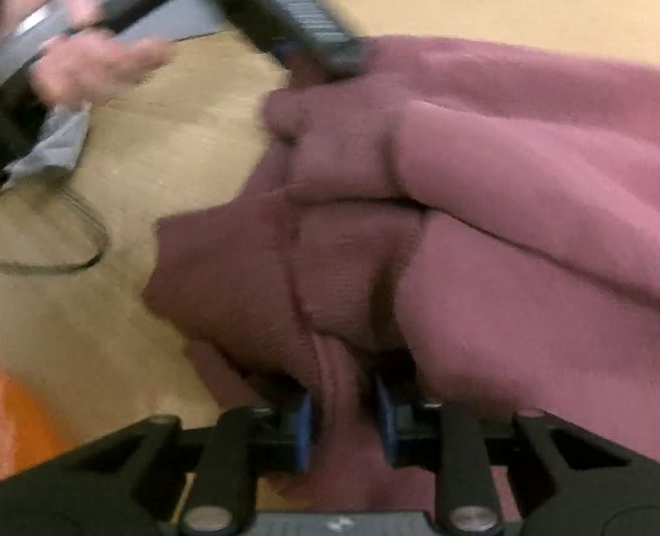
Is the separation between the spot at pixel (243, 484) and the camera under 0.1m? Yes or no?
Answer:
Yes
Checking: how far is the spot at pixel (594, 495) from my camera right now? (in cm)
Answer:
About 5.5cm from the camera.
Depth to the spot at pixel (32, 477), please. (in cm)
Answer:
Close to 6.1cm.
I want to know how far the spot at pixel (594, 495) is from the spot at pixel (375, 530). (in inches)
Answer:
I get 1.4in.
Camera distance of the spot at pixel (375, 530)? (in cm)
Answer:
5.7cm.
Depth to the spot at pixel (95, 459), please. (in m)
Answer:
Somewhere near 0.073m.
